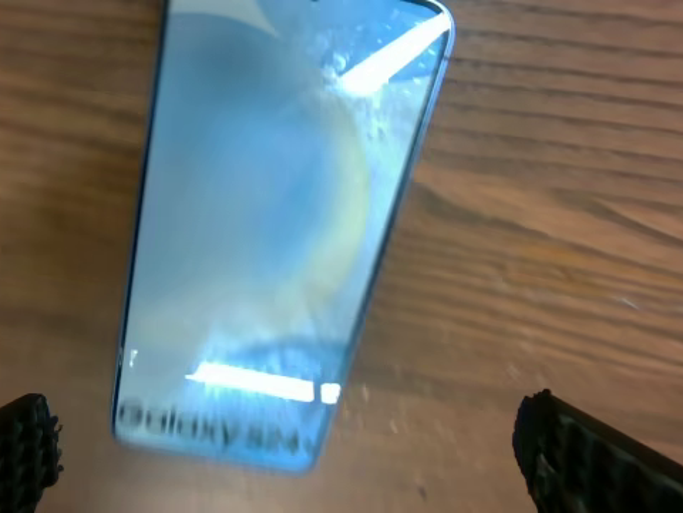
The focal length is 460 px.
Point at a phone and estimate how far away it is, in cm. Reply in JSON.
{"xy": [298, 80], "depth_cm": 12.4}
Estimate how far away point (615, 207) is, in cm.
14.5
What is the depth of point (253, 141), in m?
0.129
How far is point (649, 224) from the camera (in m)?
0.147
